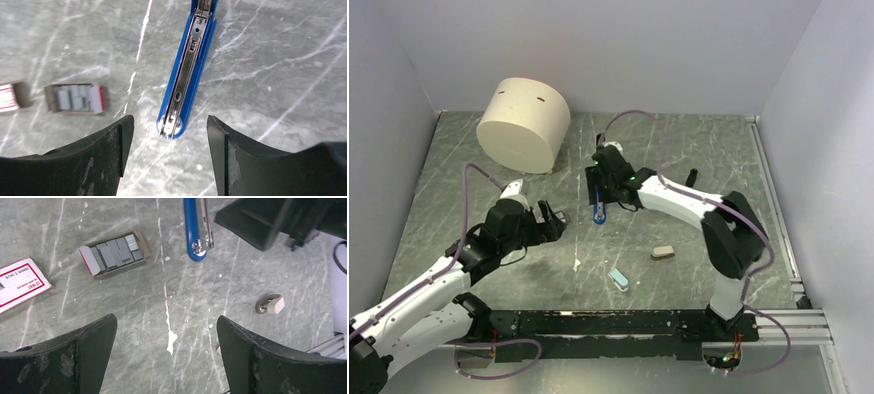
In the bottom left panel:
How far do the fingertips need to slide left or right to match up with the staples at (117, 251) (millimeters)?
Left: 69 millimetres
